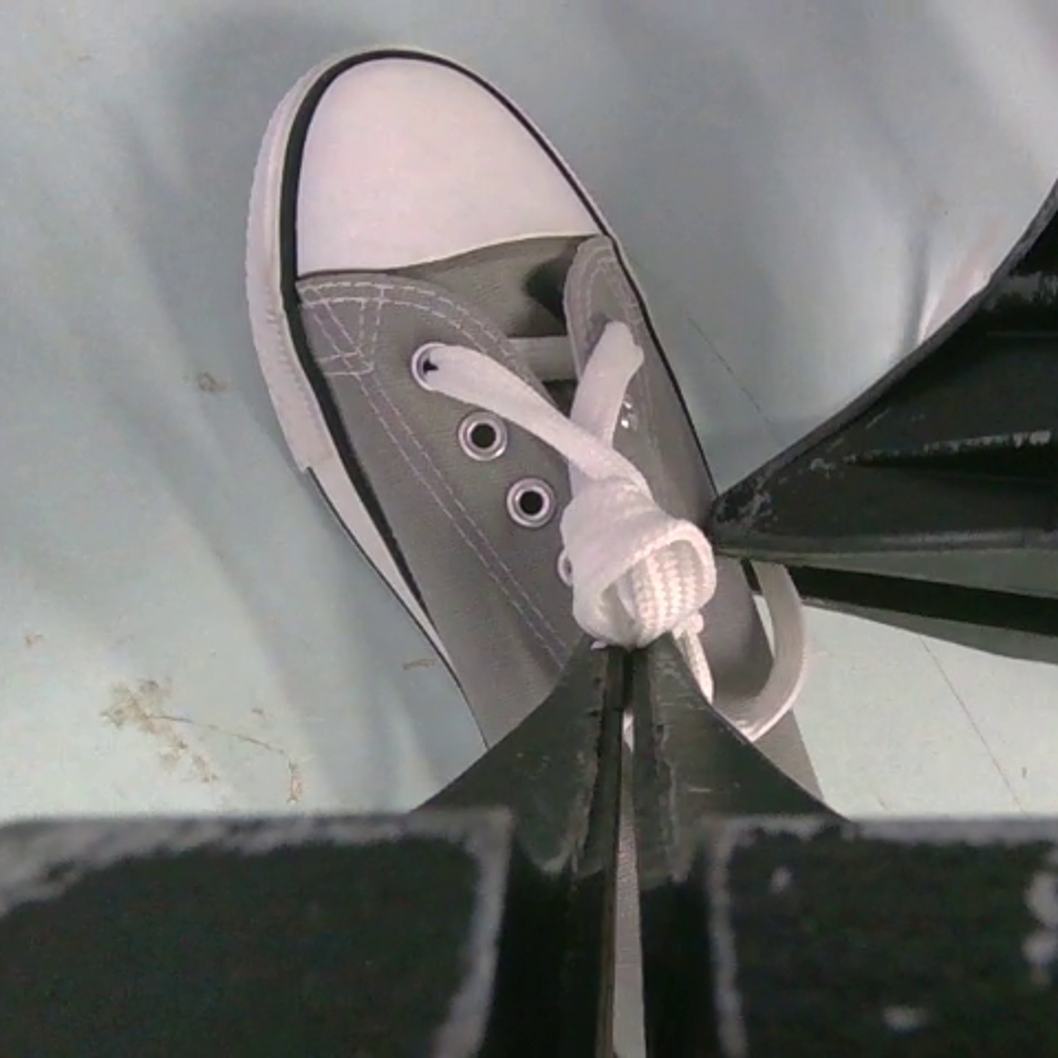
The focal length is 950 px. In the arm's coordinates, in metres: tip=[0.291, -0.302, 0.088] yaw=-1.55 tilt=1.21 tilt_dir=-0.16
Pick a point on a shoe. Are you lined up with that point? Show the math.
Shoe: pixel (472, 391)
Going straight down, the gripper lands at: (630, 643)
Gap right in the image ≈ -0.021 m
Gap up in the image ≈ 0.050 m
Image right, in the arm's axes = (cos(yaw), sin(yaw)) = (cos(-1.55), sin(-1.55)) = (0.021, -1.000)
Image up, in the arm's axes = (-sin(yaw), cos(yaw)) = (1.000, 0.021)
Move = gap right × image right + gap up × image up = -0.021 × (0.021, -1.000) + 0.050 × (1.000, 0.021) = (0.050, 0.022) m
Goal = tip + move = (0.291, -0.302) + (0.050, 0.022) = (0.341, -0.280) m
Distance to move = √(0.050² + 0.022²) = 0.055 m
Lined up (within 0.02 m)? 0.055 ≥ 0.02, so no
